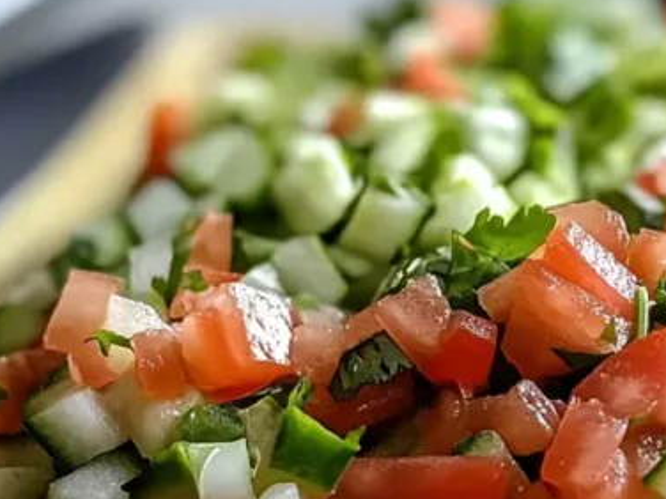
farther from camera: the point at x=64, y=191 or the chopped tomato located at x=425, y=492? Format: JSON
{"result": "point at x=64, y=191"}

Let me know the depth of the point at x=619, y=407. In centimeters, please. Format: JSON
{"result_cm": 37.7}

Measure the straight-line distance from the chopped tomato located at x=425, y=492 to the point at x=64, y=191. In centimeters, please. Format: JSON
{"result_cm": 17.0}

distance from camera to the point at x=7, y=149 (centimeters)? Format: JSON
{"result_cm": 52.3}

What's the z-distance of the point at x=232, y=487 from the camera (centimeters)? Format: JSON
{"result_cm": 37.3}

